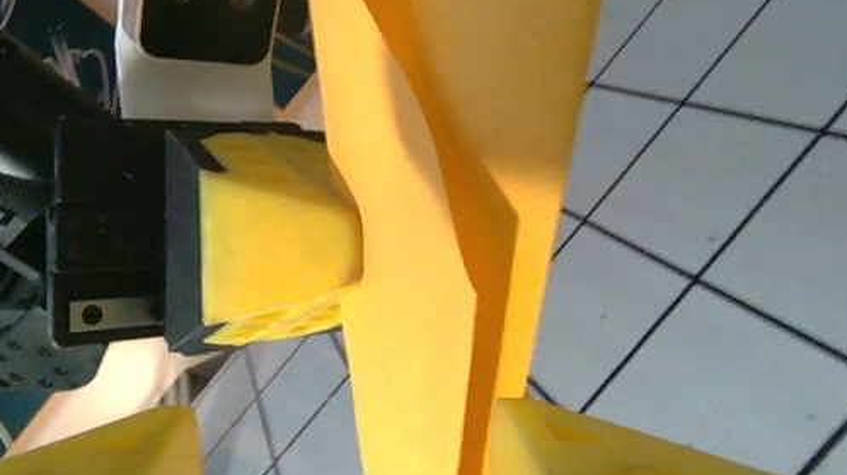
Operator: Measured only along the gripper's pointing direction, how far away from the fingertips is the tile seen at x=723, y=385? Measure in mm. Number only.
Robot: 167
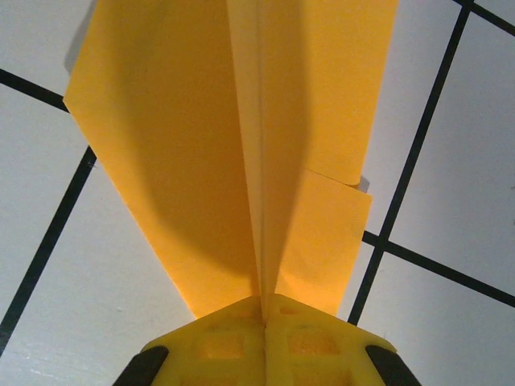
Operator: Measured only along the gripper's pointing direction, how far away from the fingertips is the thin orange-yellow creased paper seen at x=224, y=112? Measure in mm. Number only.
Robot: 35
